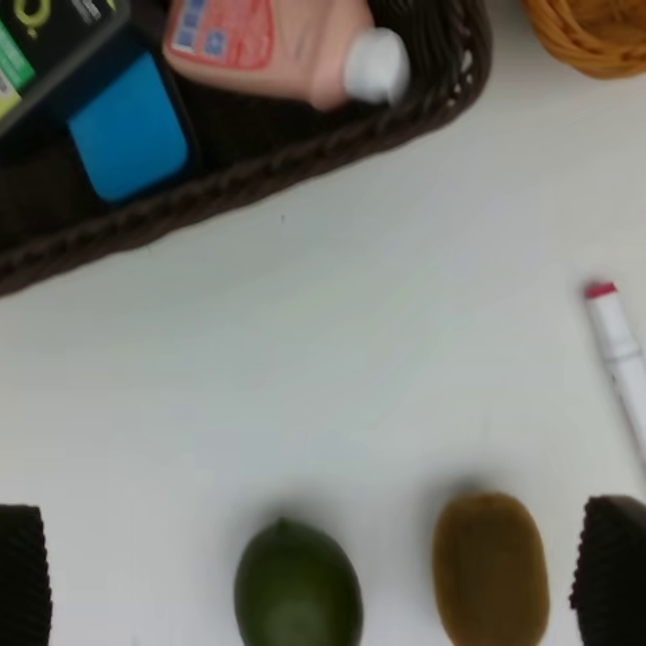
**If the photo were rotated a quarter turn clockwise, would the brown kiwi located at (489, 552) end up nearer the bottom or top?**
Bottom

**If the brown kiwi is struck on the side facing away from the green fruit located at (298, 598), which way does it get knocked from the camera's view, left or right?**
Left

